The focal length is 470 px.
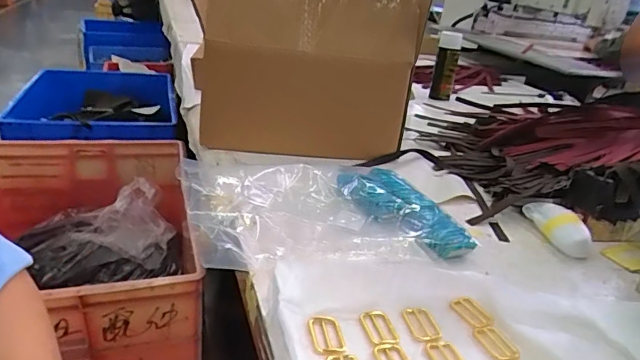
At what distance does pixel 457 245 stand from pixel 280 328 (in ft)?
0.923

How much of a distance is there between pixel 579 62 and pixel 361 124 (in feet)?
3.387

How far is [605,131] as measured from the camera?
89.6 cm

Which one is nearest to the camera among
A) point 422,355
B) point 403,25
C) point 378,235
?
point 422,355

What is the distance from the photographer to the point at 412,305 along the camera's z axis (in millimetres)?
502

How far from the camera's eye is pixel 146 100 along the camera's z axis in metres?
2.409

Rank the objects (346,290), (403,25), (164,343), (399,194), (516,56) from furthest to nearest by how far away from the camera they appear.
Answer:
(516,56)
(164,343)
(403,25)
(399,194)
(346,290)

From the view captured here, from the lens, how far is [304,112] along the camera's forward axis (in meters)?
1.083

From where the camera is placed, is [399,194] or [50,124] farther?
[50,124]

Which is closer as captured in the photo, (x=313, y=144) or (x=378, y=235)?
(x=378, y=235)

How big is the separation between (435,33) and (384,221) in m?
2.059

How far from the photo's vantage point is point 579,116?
38.68 inches

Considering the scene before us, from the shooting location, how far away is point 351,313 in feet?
1.577

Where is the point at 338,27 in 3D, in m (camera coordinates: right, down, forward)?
(0.034, -0.281, 0.860)

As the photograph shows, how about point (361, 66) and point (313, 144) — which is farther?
point (313, 144)

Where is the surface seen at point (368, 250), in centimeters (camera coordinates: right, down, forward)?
(5.7, 8.4, 55.4)

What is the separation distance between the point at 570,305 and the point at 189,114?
87.7 cm

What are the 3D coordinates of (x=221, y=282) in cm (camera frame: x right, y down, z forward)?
(-28.1, 29.0, 132.8)

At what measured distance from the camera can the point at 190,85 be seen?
4.120ft

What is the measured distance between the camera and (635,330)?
1.590ft

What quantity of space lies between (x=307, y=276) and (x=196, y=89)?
85.9 cm

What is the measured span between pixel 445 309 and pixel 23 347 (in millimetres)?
390

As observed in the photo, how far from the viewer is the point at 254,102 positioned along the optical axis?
1.099 metres
